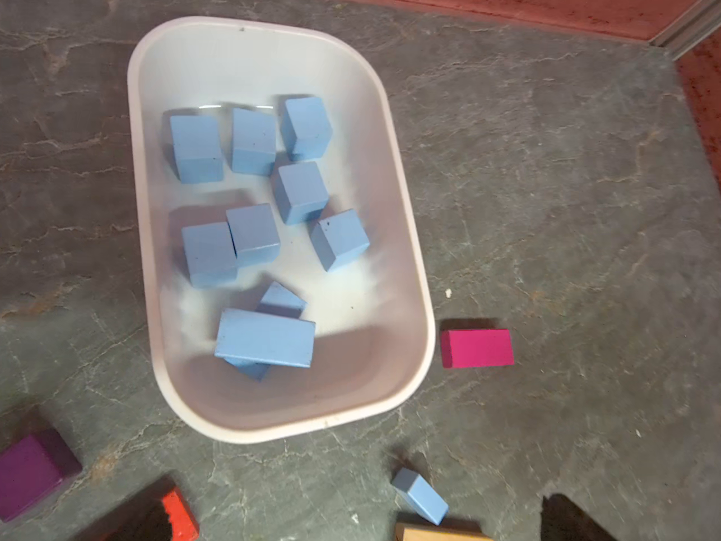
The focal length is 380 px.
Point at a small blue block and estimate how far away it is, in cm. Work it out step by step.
Position in the image: (198, 146)
Endpoints: (173, 151), (220, 145)
Span in the image = √((220 − 173)² + (151 − 145)²) = 47 px
True span ≈ 3.0 cm
Distance from the camera = focal length × true span ÷ span in the image = 380 × 3.0 ÷ 47 = 24.3 cm
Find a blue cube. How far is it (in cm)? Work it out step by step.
Position in the image: (254, 125)
Endpoints: (231, 141), (275, 142)
Span in the image = √((275 − 231)² + (142 − 141)²) = 44 px
True span ≈ 2.9 cm
Distance from the camera = focal length × true span ÷ span in the image = 380 × 2.9 ÷ 44 = 25.0 cm
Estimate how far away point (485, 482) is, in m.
0.304
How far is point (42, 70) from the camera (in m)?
0.262
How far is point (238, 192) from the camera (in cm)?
28.6
